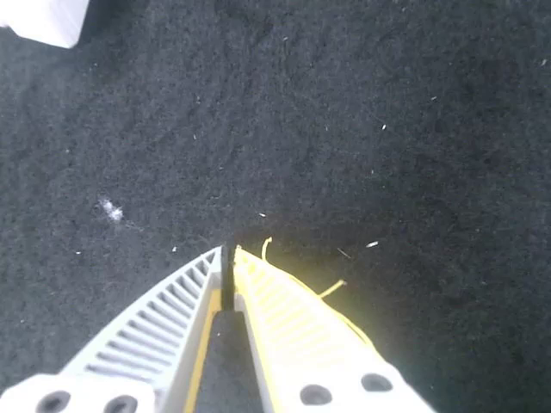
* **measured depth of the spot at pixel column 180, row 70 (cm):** 14.0
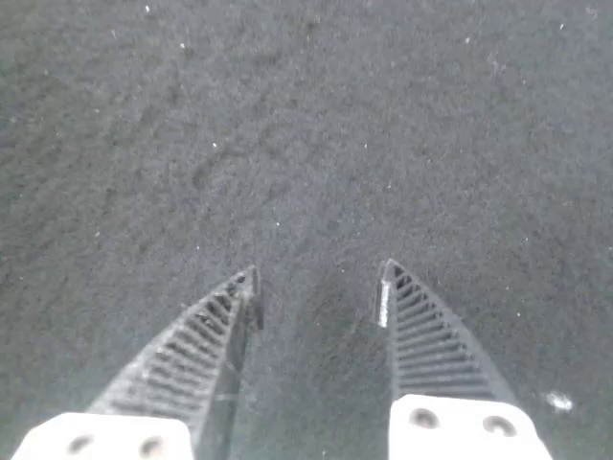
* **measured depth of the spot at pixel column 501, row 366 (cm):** 15.8
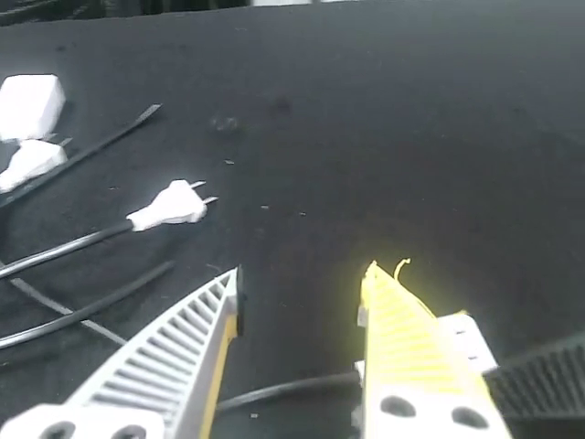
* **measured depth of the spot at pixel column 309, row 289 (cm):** 22.3
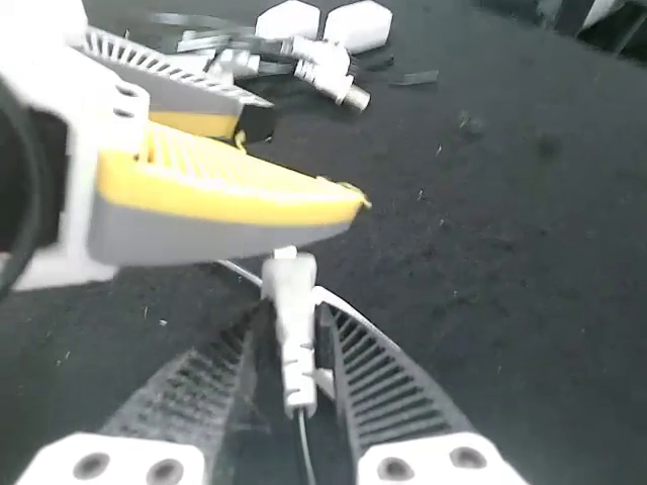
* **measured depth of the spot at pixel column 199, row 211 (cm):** 8.4
